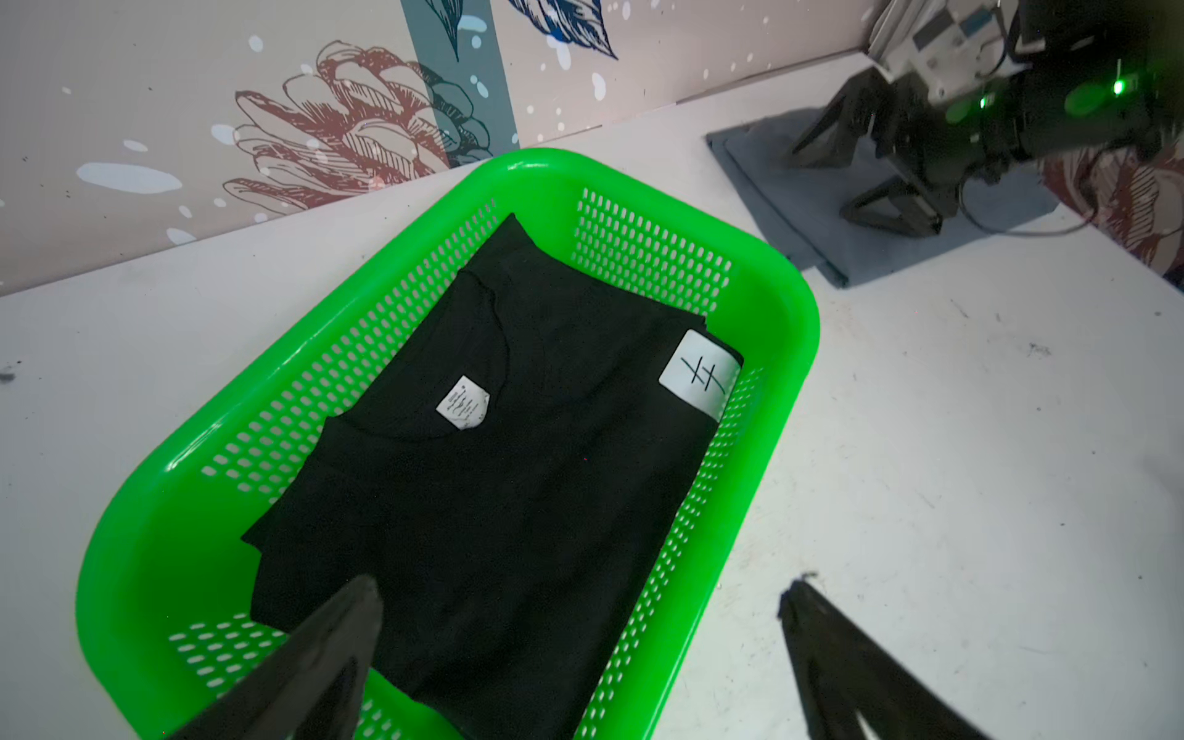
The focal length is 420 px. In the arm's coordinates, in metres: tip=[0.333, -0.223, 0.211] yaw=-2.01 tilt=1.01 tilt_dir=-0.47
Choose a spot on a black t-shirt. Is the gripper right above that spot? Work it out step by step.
Black t-shirt: pixel (512, 480)
Going straight down, the gripper lands at: (576, 614)
Error right in the image: about -0.042 m
Error up in the image: about 0.072 m
Image right, in the arm's axes = (cos(yaw), sin(yaw)) = (cos(-2.01), sin(-2.01)) = (-0.425, -0.905)
Image up, in the arm's axes = (-sin(yaw), cos(yaw)) = (0.905, -0.425)
Move = error right * image right + error up * image up = -0.042 * (-0.425, -0.905) + 0.072 * (0.905, -0.425) = (0.083, 0.007) m
Target = tip + move = (0.333, -0.223) + (0.083, 0.007) = (0.416, -0.216) m
Distance to move = sqrt(0.083^2 + 0.007^2) = 0.083 m
Lined up (within 0.02 m)? 0.083 >= 0.02, so no
